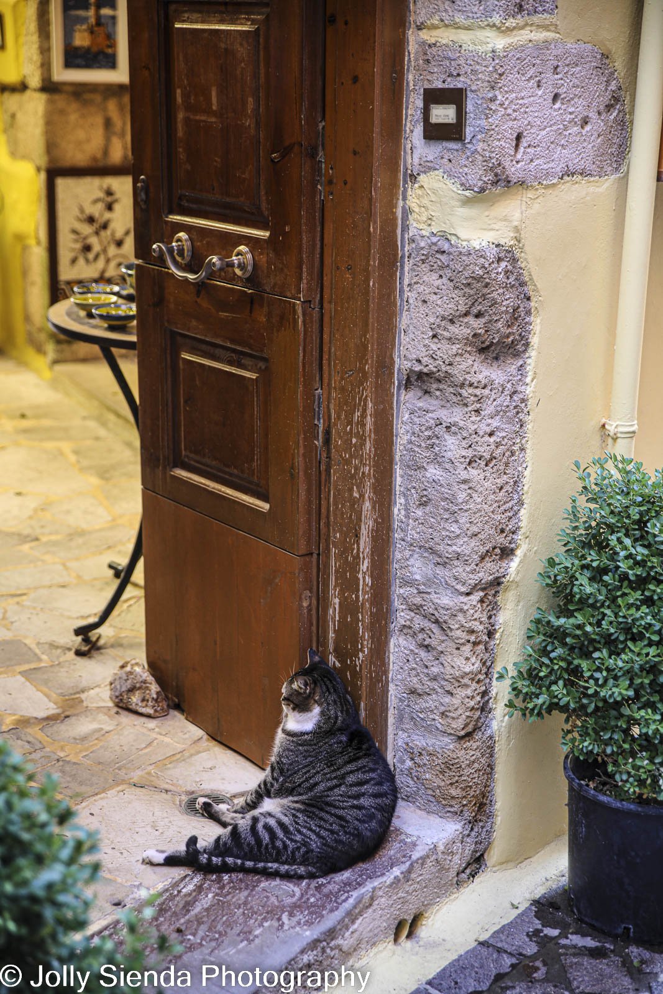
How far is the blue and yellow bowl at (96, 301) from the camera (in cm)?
451.2
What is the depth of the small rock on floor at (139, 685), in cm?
382.0
